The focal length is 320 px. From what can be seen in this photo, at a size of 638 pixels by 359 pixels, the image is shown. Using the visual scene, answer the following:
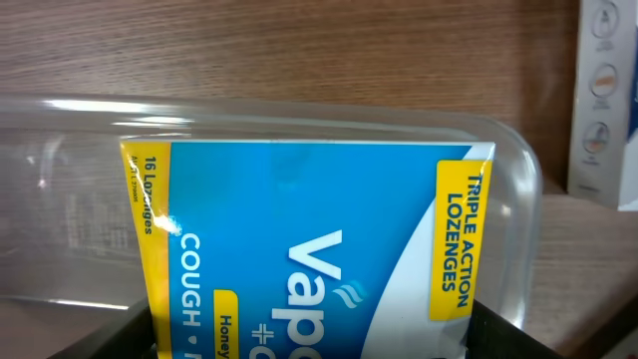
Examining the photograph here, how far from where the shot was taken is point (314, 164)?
0.232 feet

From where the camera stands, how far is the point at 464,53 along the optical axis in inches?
6.83

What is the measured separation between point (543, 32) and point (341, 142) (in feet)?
0.545

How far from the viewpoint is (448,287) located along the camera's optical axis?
2.71 inches

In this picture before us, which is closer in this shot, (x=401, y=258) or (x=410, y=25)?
(x=401, y=258)

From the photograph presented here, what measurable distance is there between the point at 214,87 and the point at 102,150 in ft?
0.262

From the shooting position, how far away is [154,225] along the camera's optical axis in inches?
2.78

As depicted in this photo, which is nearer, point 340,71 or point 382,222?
point 382,222

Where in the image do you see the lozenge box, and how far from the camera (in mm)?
[298,248], 69 mm

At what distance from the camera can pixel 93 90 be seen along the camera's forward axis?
190 mm

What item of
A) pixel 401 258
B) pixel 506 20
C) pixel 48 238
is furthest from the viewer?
pixel 48 238

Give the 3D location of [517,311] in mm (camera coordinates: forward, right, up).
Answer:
(188, 119, -78)

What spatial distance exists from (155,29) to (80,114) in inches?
2.68

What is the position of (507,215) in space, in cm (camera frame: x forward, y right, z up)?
(18.2, 10.9, -2.1)

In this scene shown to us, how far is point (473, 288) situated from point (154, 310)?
0.232 feet

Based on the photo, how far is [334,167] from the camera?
0.070 metres

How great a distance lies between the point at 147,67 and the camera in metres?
0.186

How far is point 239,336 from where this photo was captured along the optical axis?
7.1 cm
